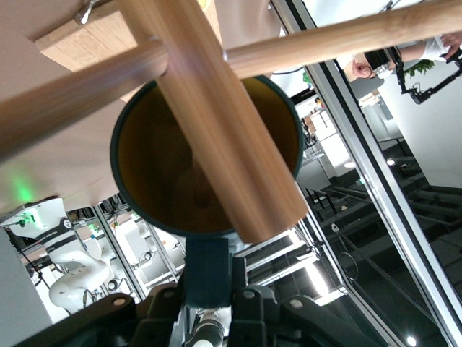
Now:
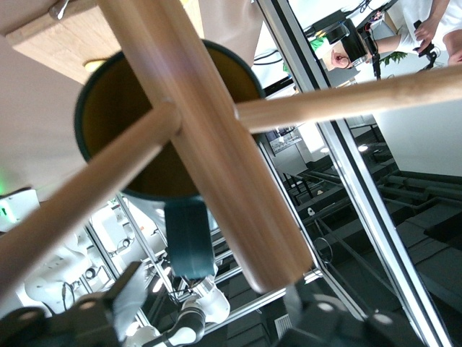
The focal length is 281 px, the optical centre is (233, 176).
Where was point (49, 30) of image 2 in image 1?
[74, 35]
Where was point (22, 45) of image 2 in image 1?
[49, 50]
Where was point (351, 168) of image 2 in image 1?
[374, 170]
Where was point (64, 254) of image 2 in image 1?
[86, 260]
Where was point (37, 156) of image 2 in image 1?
[64, 164]
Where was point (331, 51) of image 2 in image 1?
[352, 62]
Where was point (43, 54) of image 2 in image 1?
[68, 59]
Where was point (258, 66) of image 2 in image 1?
[276, 76]
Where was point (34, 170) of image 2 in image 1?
[61, 179]
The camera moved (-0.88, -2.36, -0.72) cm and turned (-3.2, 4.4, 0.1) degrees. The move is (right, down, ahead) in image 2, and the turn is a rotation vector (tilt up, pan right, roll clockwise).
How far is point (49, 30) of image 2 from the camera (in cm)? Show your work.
In image 1: (74, 35)
Lens distortion: small
With the camera's turn undone = (74, 35) rotated by (3.2, -4.4, -0.1) degrees = (38, 7)
Parallax in y = 7 - 30 = -23 px
Pixels from centre = 7 - 176 = -169 px
Depth = (focal length * move down - pixels from centre * move ahead) / parallax = (281 * (-2.36) - (-169) * (-0.72)) / (-23) = (-663.16 - 121.68) / (-23) = -784.84 / (-23) = 34.1 cm
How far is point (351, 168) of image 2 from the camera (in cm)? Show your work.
In image 1: (374, 170)
Lens distortion: small
With the camera's turn undone = (374, 170) rotated by (3.2, -4.4, -0.1) degrees = (348, 155)
Parallax in y = 155 - 168 = -13 px
Pixels from centre = 155 - 176 = -21 px
Depth = (focal length * move down - pixels from centre * move ahead) / parallax = (281 * (-2.36) - (-21) * (-0.72)) / (-13) = (-663.16 - 15.12) / (-13) = -678.28 / (-13) = 52.2 cm
